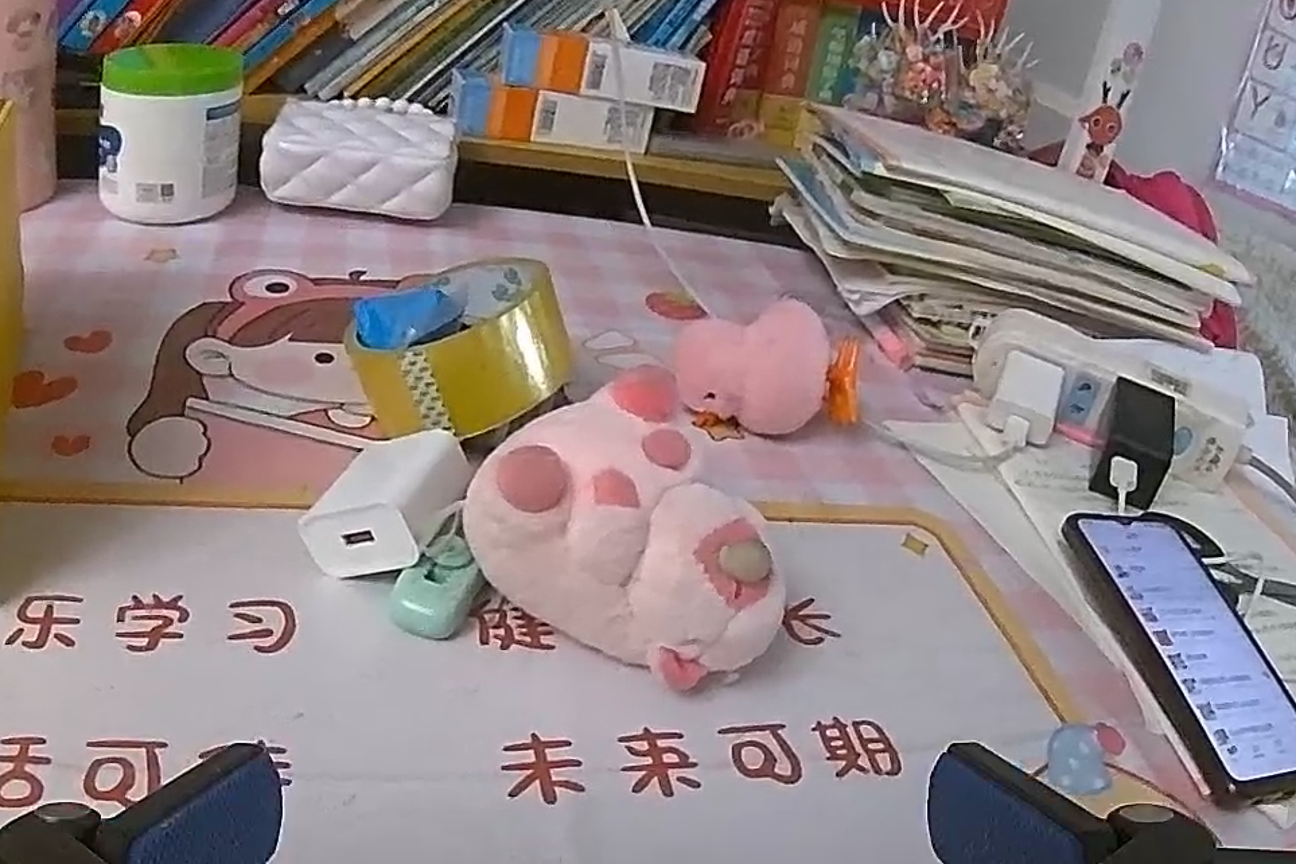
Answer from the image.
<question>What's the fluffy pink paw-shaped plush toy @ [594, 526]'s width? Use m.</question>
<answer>about 0.072 m</answer>
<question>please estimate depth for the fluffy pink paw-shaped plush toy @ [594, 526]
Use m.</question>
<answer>about 0.305 m</answer>
